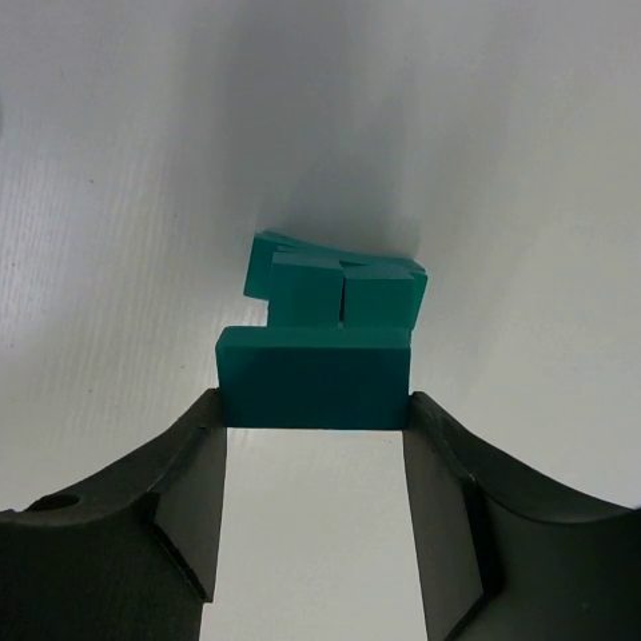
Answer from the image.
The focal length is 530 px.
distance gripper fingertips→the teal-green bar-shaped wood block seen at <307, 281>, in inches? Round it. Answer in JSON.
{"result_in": 2}
